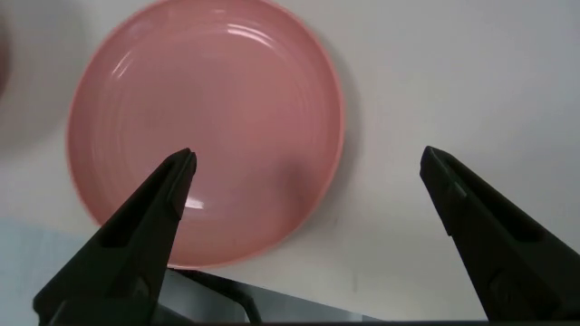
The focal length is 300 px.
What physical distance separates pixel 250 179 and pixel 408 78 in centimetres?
12.6

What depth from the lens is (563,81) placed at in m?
0.182

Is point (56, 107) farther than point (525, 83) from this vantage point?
Yes

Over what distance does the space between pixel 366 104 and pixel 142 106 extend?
0.523 feet

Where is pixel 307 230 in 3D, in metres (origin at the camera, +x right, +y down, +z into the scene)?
(0.015, 0.043, 0.191)

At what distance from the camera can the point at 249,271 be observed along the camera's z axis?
0.631ft

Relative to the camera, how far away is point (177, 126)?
211 millimetres

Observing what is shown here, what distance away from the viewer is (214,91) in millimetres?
209

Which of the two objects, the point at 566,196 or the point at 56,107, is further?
the point at 56,107

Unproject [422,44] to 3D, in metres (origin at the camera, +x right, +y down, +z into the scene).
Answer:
(0.094, -0.081, 0.197)

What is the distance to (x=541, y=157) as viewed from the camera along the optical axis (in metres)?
0.178

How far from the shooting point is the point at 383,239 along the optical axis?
0.604 feet

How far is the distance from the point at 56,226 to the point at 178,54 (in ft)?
0.503

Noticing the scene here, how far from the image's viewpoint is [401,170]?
0.617 feet

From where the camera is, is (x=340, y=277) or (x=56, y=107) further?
(x=56, y=107)

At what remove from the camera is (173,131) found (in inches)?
8.30

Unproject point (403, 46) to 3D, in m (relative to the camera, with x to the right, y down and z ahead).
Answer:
(0.081, -0.080, 0.198)

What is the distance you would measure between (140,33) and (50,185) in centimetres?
13.0

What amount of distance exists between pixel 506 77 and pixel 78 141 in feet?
0.943

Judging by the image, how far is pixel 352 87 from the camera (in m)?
0.199

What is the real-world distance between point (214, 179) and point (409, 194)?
129mm
